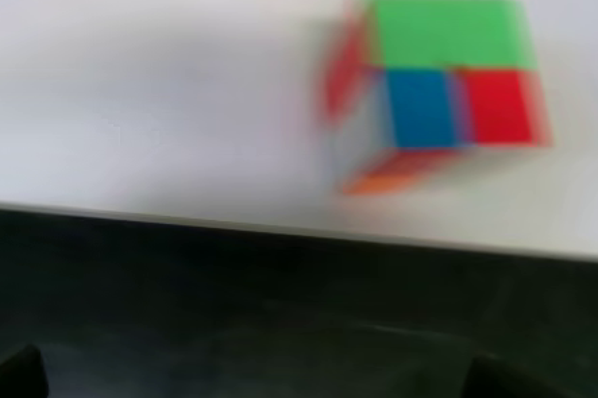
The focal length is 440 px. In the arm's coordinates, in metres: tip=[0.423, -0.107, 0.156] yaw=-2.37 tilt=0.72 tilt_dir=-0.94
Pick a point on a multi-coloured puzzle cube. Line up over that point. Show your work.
Multi-coloured puzzle cube: at (439, 89)
Spot straight below the gripper: (222, 334)
Gap right in the picture ≈ 0.055 m
Gap up in the picture ≈ 0.076 m
Picture right, in the arm's axes = (cos(yaw), sin(yaw)) = (cos(-2.37), sin(-2.37)) = (-0.717, -0.697)
Picture up, in the arm's axes = (-sin(yaw), cos(yaw)) = (0.697, -0.717)
Move = gap right × picture right + gap up × picture up = 0.055 × (-0.717, -0.697) + 0.076 × (0.697, -0.717) = (0.014, -0.093) m
New position = tip + move = (0.423, -0.107) + (0.014, -0.093) = (0.437, -0.200) m
Length of the move = √(0.014² + (-0.093)²) = 0.094 m
Lined up before moving (within 0.02 m)? 0.094 ≥ 0.02, so no
